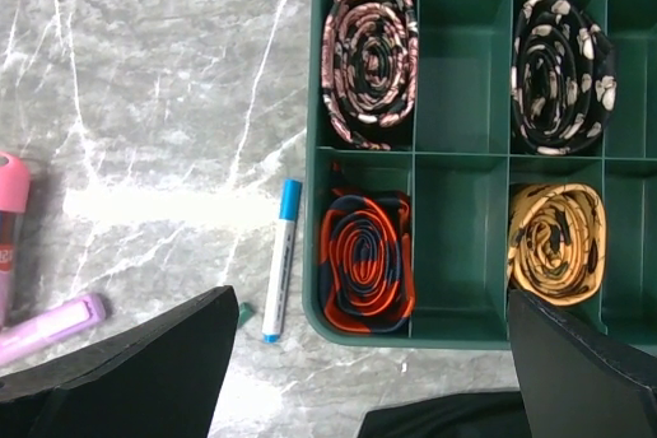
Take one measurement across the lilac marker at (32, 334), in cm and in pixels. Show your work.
Real size ≈ 2.3 cm
Opposite edges: (26, 321), (39, 349)
Size in the image = √((39 - 26)² + (349 - 321)²) = 31 px
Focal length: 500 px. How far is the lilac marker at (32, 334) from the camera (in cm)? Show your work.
Depth = focal length × real size / size in the image = 500 × 2.3 / 31 = 37.1 cm
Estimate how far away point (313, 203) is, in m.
0.300
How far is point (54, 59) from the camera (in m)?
0.387
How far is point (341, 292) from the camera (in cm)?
33.0
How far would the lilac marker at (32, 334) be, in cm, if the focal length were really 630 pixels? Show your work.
Depth = focal length × real size / size in the image = 630 × 2.3 / 31 = 46.7 cm
